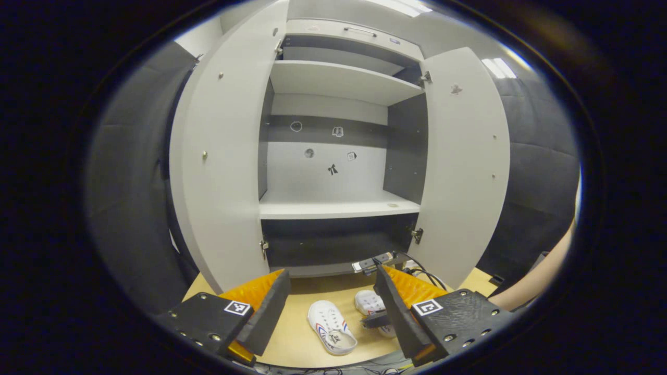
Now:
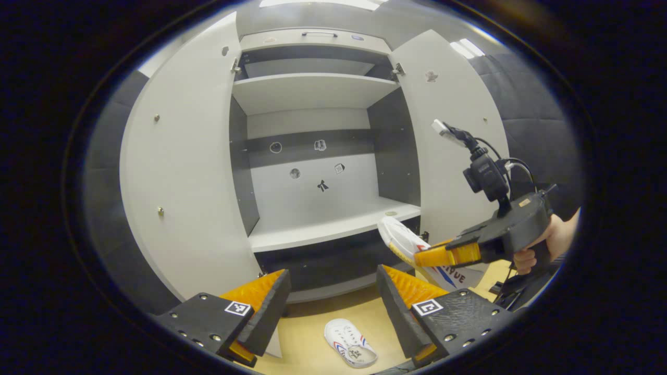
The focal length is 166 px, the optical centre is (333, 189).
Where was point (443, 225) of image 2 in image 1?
[437, 226]
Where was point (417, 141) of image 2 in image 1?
[429, 145]
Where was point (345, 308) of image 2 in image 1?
[332, 291]
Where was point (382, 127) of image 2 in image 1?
[399, 126]
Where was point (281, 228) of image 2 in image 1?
[288, 202]
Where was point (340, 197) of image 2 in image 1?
[346, 184]
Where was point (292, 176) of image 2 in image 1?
[306, 156]
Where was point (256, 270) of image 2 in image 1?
[259, 237]
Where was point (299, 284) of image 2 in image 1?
[292, 259]
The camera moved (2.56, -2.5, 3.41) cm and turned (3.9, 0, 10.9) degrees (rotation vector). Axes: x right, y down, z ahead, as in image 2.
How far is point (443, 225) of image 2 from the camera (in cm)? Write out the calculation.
In image 1: (437, 226)
Lens distortion: too large to triangulate
Depth ≈ 38.1 cm
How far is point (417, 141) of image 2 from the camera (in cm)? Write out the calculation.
In image 1: (429, 145)
Lens distortion: too large to triangulate
Depth ≈ 43.5 cm
